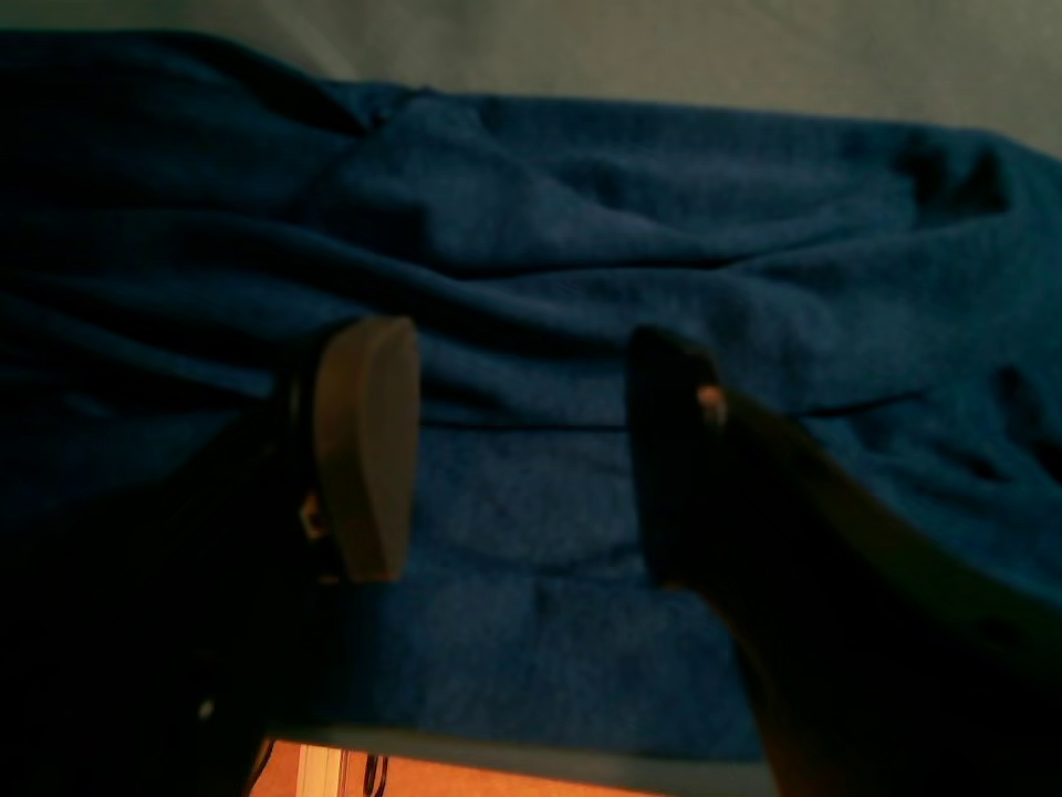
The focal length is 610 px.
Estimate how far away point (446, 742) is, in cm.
19.2
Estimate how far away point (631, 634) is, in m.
0.19
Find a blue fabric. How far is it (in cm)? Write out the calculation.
Position in the image: (114, 203)
Opposite edges: (464, 734), (542, 99)
Size in pixels = √((542 − 464)² + (734 − 99)²) = 640 px
Real size ≈ 21.0 cm
Distance from the camera = focal length × real size ÷ size in pixels = 610 × 21.0 ÷ 640 = 20.0 cm
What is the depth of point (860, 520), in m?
0.06
